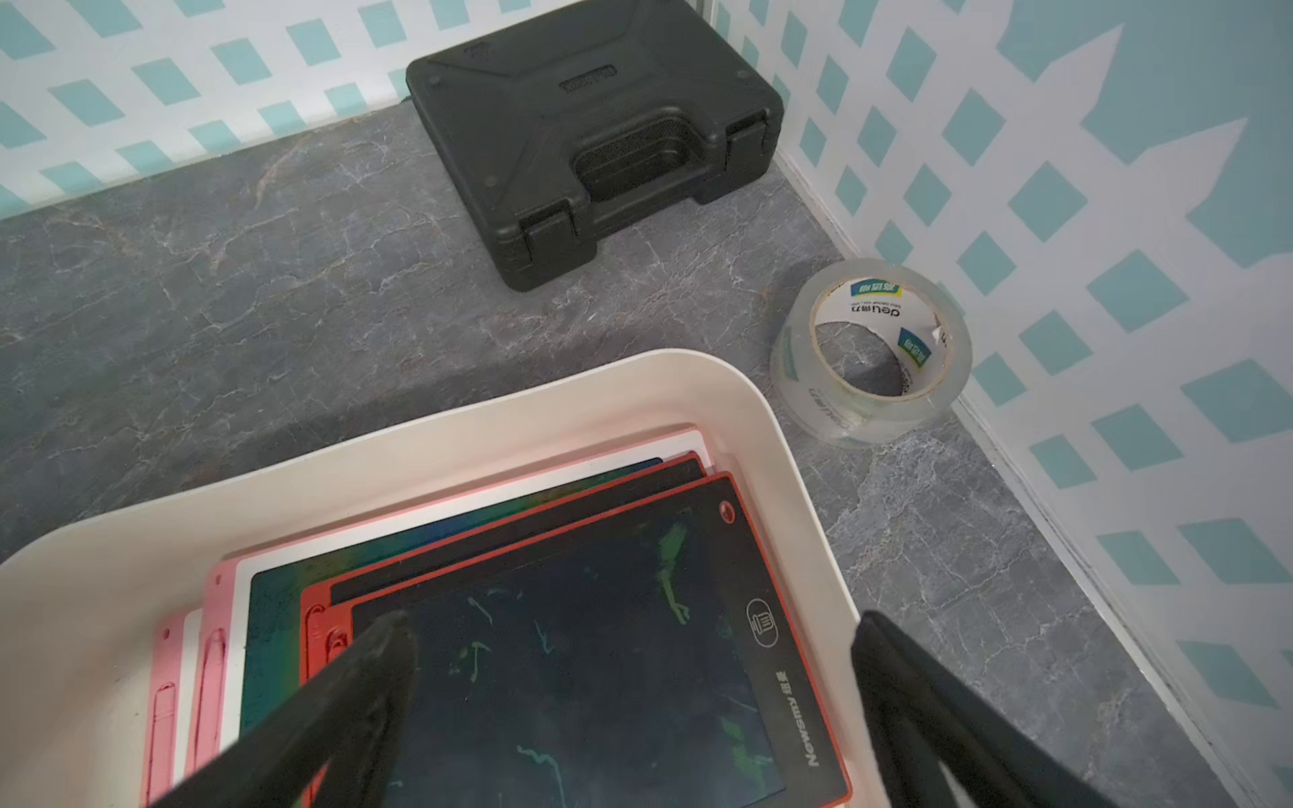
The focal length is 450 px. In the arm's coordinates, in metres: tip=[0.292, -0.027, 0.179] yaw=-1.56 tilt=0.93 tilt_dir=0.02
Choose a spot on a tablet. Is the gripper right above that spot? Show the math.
Tablet: at (617, 677)
Going straight down, the gripper lands at: (643, 644)
Offset right in the picture ≈ -0.013 m
Offset up in the picture ≈ -0.013 m
Picture right, in the arm's axes = (cos(yaw), sin(yaw)) = (cos(-1.56), sin(-1.56)) = (0.011, -1.000)
Picture up, in the arm's axes = (-sin(yaw), cos(yaw)) = (1.000, 0.011)
Move = offset right × picture right + offset up × picture up = -0.013 × (0.011, -1.000) + (-0.013) × (1.000, 0.011) = (-0.013, 0.013) m
Goal = tip + move = (0.292, -0.027) + (-0.013, 0.013) = (0.279, -0.014) m
Distance to move = √((-0.013)² + 0.013²) = 0.018 m
Lined up (within 0.02 m)? 0.018 < 0.02, so yes
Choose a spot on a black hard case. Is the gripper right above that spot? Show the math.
Black hard case: at (594, 113)
Going straight down, the gripper lands at: (643, 644)
Offset right in the picture ≈ -0.034 m
Offset up in the picture ≈ 0.313 m
Picture right, in the arm's axes = (cos(yaw), sin(yaw)) = (cos(-1.56), sin(-1.56)) = (0.011, -1.000)
Picture up, in the arm's axes = (-sin(yaw), cos(yaw)) = (1.000, 0.011)
Move = offset right × picture right + offset up × picture up = -0.034 × (0.011, -1.000) + 0.313 × (1.000, 0.011) = (0.313, 0.037) m
Goal = tip + move = (0.292, -0.027) + (0.313, 0.037) = (0.605, 0.010) m
Distance to move = √(0.313² + 0.037²) = 0.315 m
Lined up (within 0.02 m)? 0.315 ≥ 0.02, so no
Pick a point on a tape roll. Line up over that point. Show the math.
Tape roll: at (869, 293)
Going straight down, the gripper lands at: (643, 644)
Offset right in the picture ≈ 0.148 m
Offset up in the picture ≈ 0.192 m
Picture right, in the arm's axes = (cos(yaw), sin(yaw)) = (cos(-1.56), sin(-1.56)) = (0.011, -1.000)
Picture up, in the arm's axes = (-sin(yaw), cos(yaw)) = (1.000, 0.011)
Move = offset right × picture right + offset up × picture up = 0.148 × (0.011, -1.000) + 0.192 × (1.000, 0.011) = (0.194, -0.146) m
Goal = tip + move = (0.292, -0.027) + (0.194, -0.146) = (0.486, -0.173) m
Distance to move = √(0.194² + (-0.146)²) = 0.243 m
Lined up before moving (within 0.02 m)? 0.243 ≥ 0.02, so no
